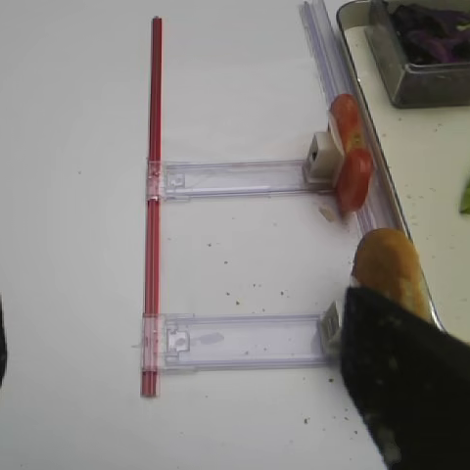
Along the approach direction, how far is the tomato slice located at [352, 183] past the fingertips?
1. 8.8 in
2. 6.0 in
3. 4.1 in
1
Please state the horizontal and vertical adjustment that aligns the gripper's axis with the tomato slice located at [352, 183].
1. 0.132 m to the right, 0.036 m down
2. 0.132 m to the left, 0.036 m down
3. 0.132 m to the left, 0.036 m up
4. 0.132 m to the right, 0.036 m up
1
